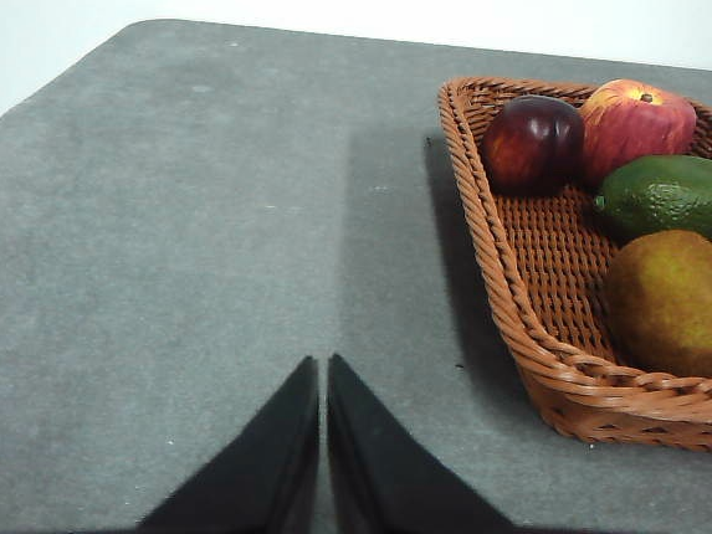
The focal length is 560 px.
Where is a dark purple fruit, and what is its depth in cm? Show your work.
Position in the image: (534, 143)
Edges: (531, 95), (531, 195)
Size in pixels = 195 - 95 = 100 px
Actual size ≈ 6.5 cm
Depth = focal length · actual size / size in pixels = 560 · 6.5 / 100 = 36.4 cm
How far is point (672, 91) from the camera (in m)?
0.616
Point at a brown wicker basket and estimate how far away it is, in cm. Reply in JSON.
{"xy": [513, 312], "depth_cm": 21.1}
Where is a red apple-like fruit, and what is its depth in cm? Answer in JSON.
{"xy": [638, 124], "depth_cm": 34.7}
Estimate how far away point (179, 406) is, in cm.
23.9
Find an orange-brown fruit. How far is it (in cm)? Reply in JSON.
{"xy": [665, 301], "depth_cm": 24.3}
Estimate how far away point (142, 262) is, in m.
0.314
